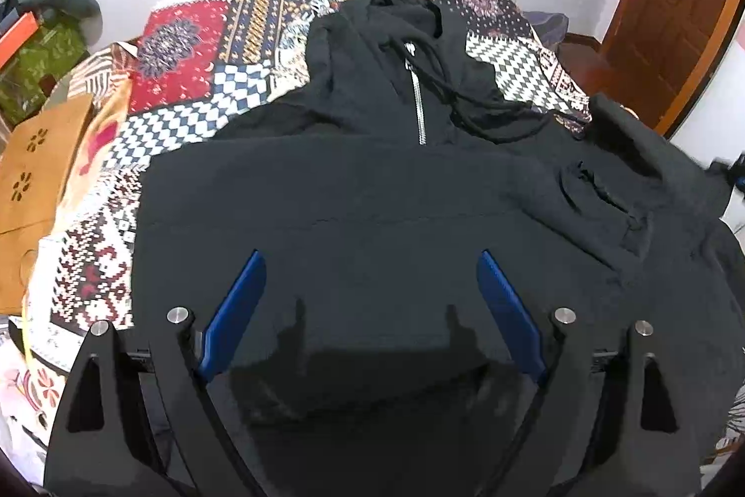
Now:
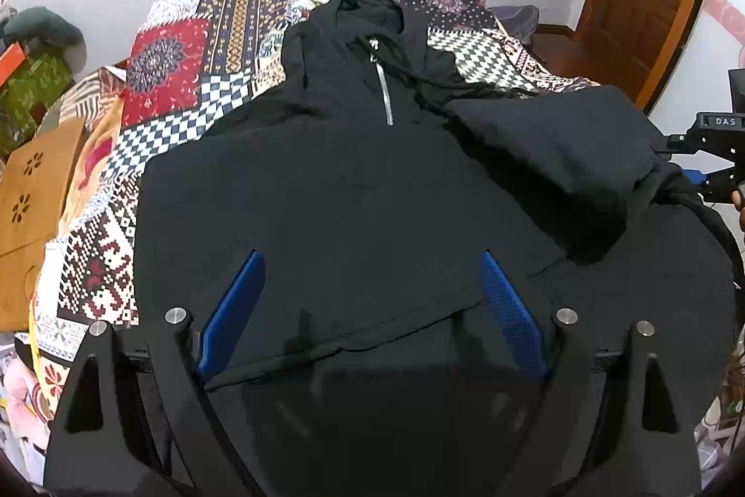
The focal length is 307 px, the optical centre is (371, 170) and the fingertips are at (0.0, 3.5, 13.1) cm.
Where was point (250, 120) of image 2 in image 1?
[265, 126]
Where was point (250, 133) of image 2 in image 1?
[265, 141]
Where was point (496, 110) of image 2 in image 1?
[535, 137]
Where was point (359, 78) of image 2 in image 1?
[392, 86]
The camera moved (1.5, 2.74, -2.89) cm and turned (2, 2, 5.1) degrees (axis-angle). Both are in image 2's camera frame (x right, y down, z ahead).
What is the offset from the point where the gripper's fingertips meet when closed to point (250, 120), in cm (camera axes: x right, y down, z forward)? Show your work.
In image 1: (265, 126)
Lens distortion: small
With the camera's turn undone = (265, 126) rotated by (-2, -2, -5.1) degrees = (250, 147)
Disparity in y = 147 - 120 = 27 px
Pixels from centre = 147 - 170 = -23 px
Depth = (focal length * move down - pixels from centre * move ahead) / disparity = (307 * 2.74 - (-23) * (-2.89)) / 27 = (841.18 - 66.47) / 27 = 774.71 / 27 = 28.7 cm
Right of the camera ≈ -12.0 cm
Down from the camera ≈ -5.0 cm
Offset = (right, down, depth) - fingertips = (-12.0, -5.0, 28.7) - (0.0, 3.5, 13.1) = (-12.0, -8.5, 15.6) cm
Is that point where the fingertips would close? no
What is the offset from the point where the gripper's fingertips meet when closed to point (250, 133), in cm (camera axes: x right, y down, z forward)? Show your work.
In image 1: (265, 141)
Lens distortion: small
With the camera's turn undone = (265, 141) rotated by (-2, -2, -5.1) degrees = (251, 162)
Disparity in y = 162 - 133 = 29 px
Pixels from centre = 162 - 170 = -8 px
Depth = (focal length * move down - pixels from centre * move ahead) / disparity = (307 * 2.74 - (-8) * (-2.89)) / 29 = (841.18 - 23.12) / 29 = 818.06 / 29 = 28.2 cm
Right of the camera ≈ -11.8 cm
Down from the camera ≈ -3.6 cm
Offset = (right, down, depth) - fingertips = (-11.8, -3.6, 28.2) - (0.0, 3.5, 13.1) = (-11.8, -7.1, 15.1) cm
Is that point where the fingertips would close? no
